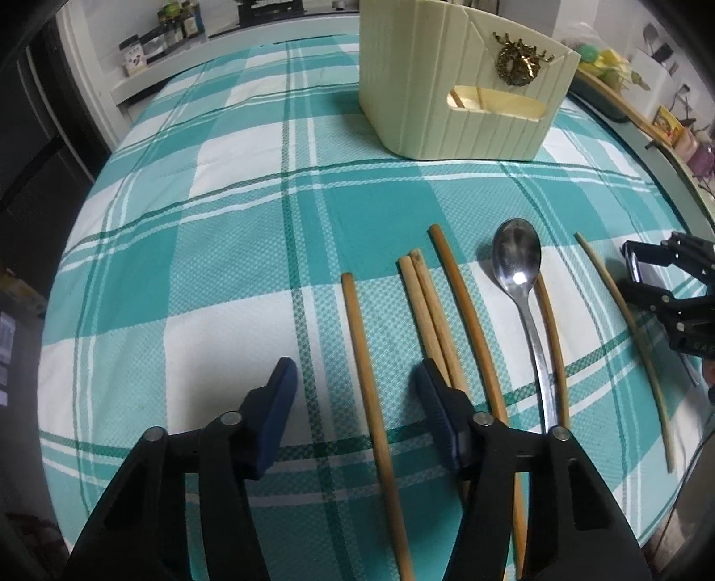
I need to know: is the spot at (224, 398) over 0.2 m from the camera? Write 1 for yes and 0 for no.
0
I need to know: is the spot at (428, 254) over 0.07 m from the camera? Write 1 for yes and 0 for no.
1
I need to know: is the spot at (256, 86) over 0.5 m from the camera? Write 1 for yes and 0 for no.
0
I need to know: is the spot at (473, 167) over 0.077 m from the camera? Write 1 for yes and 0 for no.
1
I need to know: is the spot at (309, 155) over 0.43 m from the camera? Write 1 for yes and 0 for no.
0
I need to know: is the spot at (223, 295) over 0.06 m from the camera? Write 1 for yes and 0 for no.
1
